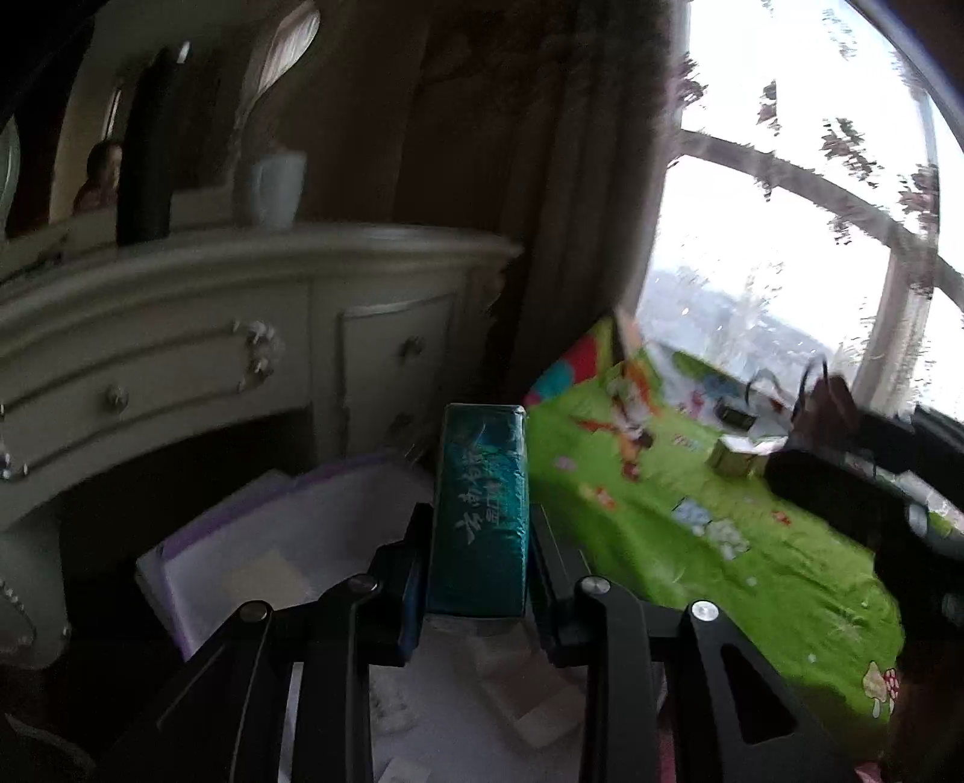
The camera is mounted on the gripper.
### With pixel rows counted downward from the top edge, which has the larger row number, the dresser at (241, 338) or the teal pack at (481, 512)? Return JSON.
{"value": "the teal pack"}

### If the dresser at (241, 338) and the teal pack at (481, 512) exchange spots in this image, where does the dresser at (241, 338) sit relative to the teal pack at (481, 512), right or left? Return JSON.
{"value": "right"}

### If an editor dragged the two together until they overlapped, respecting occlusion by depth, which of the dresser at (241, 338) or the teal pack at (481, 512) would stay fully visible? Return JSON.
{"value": "the teal pack"}

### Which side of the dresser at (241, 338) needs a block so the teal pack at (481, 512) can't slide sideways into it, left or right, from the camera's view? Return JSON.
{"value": "right"}

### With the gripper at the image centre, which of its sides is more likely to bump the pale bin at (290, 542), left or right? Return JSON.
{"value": "left"}

